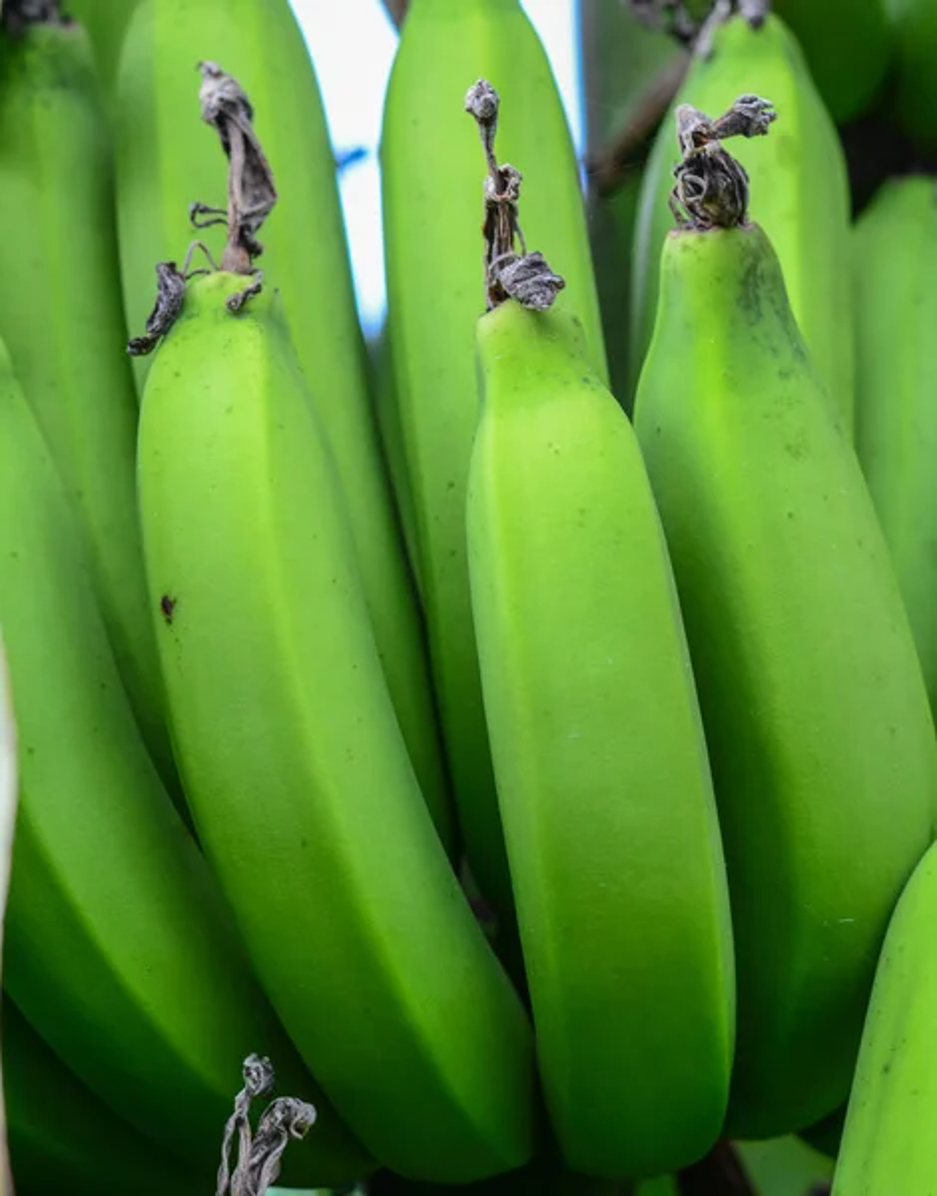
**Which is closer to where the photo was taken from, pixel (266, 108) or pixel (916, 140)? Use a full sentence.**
Depth-wise, of pixel (266, 108) and pixel (916, 140), the nearer is pixel (266, 108).

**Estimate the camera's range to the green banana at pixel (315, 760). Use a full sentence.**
From where the picture was taken, the green banana at pixel (315, 760) is about 37.4 cm away.

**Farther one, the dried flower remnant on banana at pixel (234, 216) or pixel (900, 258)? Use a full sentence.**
Comparing pixel (900, 258) and the dried flower remnant on banana at pixel (234, 216), the more distant object is pixel (900, 258).

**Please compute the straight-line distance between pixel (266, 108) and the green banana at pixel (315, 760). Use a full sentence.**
As the crow flies, pixel (266, 108) to the green banana at pixel (315, 760) is 13.6 cm.

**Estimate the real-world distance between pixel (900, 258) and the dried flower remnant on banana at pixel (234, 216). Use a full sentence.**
Between pixel (900, 258) and the dried flower remnant on banana at pixel (234, 216), the distance is 16.0 cm.

